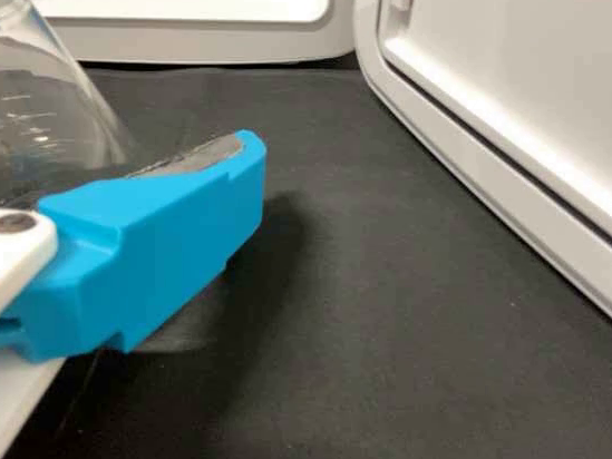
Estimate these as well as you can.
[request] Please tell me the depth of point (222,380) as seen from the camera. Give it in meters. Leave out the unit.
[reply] 0.147
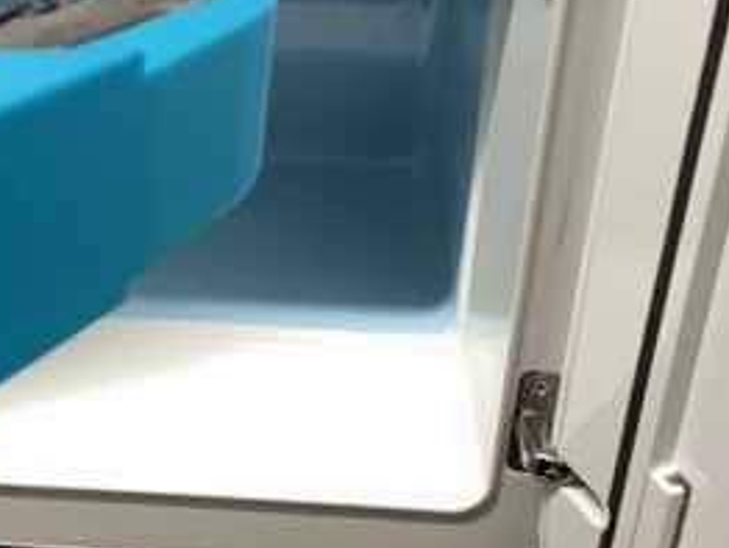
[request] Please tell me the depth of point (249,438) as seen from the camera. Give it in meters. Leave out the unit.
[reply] 0.383
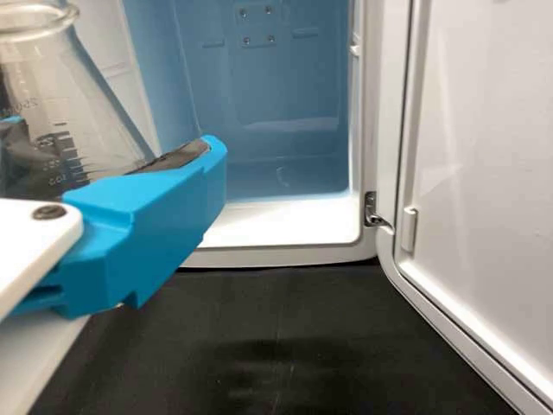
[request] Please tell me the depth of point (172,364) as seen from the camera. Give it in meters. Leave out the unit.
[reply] 0.284
